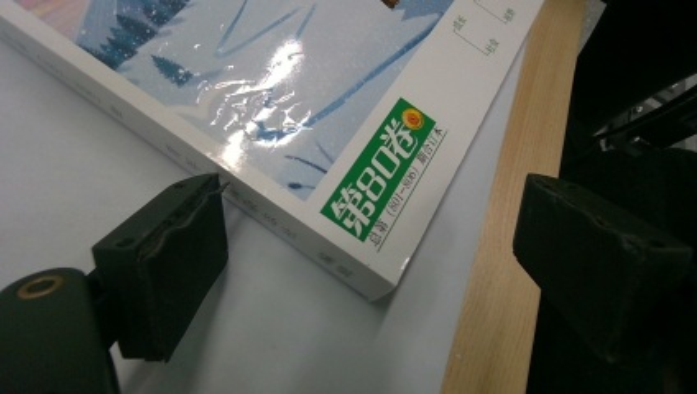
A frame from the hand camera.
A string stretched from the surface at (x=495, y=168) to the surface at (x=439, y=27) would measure 6.9 cm.
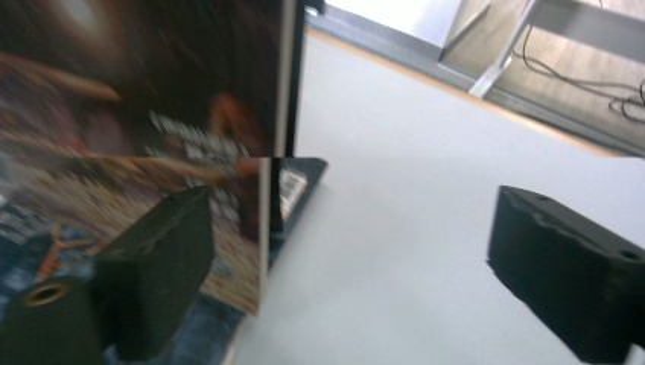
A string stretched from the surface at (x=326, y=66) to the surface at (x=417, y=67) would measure 142.6 cm.
